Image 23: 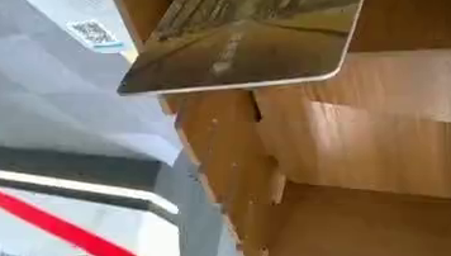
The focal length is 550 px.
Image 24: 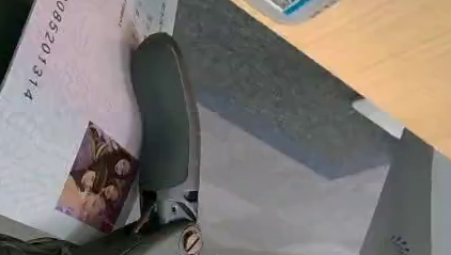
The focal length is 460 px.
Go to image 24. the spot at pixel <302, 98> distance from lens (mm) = 1619
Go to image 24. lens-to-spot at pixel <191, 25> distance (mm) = 1392
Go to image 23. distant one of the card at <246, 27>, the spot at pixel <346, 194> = spot at pixel <346, 194>
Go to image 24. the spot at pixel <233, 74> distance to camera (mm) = 1558
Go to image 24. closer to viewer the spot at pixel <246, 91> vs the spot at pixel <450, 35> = spot at pixel <450, 35>
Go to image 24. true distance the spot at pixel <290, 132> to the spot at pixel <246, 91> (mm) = 288
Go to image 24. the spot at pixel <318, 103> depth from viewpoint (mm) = 1632
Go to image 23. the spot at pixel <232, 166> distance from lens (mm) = 239
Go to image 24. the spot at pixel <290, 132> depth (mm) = 1809
